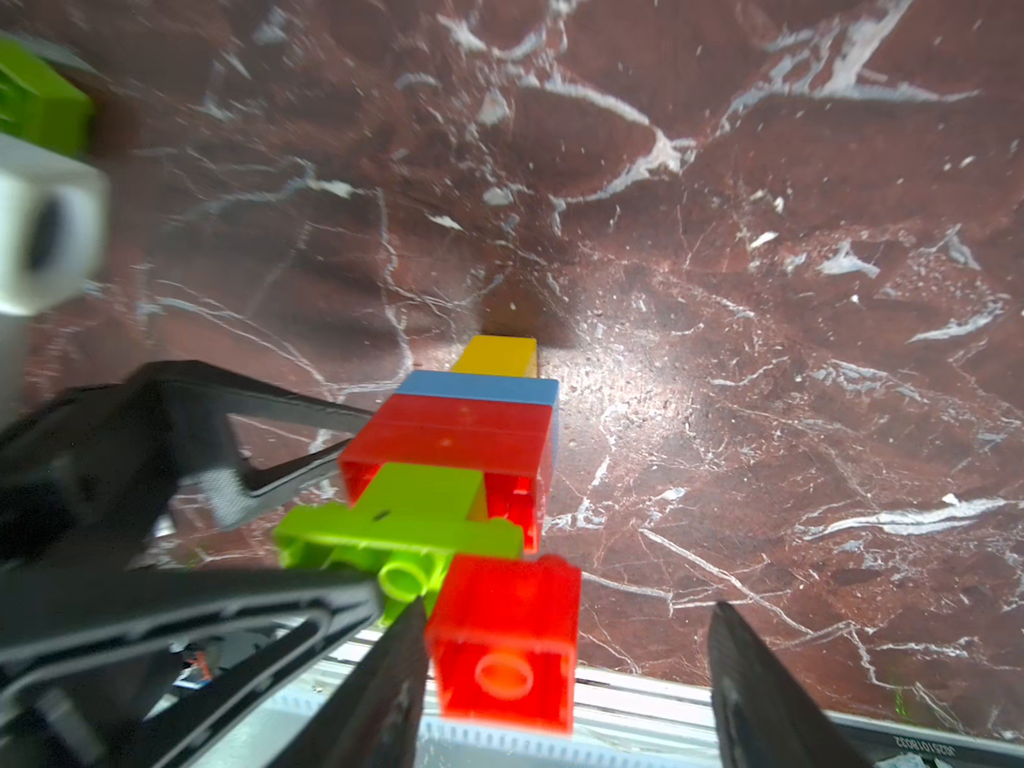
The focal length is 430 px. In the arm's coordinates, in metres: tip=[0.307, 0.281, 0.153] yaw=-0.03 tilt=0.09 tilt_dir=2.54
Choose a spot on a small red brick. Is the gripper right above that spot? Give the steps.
Small red brick: pixel (508, 637)
Where the gripper would land: (570, 622)
Gap right in the picture ≈ -0.012 m
Gap up in the picture ≈ 0.000 m
Picture right, in the arm's axes = (cos(yaw), sin(yaw)) = (cos(-0.03), sin(-0.03)) = (1.000, -0.030)
Picture up, in the arm's axes = (-sin(yaw), cos(yaw)) = (0.030, 1.000)
Move = gap right × picture right + gap up × picture up = -0.012 × (1.000, -0.030) + 0.000 × (0.030, 1.000) = (-0.012, 0.000) m
New position = tip + move = (0.307, 0.281) + (-0.012, 0.000) = (0.295, 0.281) m
Distance to move = √((-0.012)² + 0.000²) = 0.012 m
Lined up (within 0.02 m)? 0.012 < 0.02, so yes
